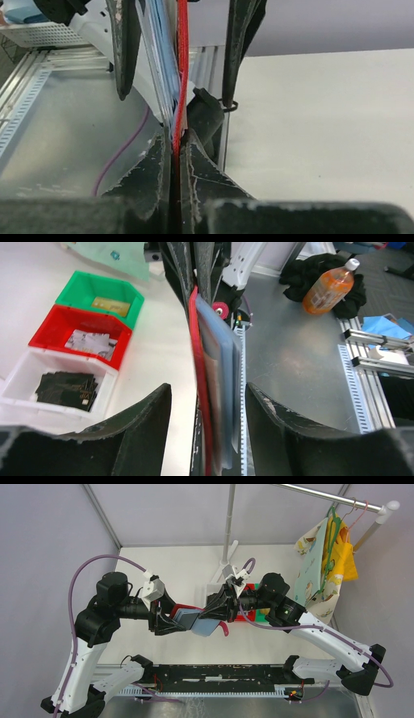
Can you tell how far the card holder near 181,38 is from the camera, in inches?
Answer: 5.1 inches, roughly.
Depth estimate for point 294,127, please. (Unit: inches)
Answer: It's about 24.9 inches away.
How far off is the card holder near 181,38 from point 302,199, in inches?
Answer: Estimated: 18.4 inches.
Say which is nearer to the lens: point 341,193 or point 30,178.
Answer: Point 341,193.
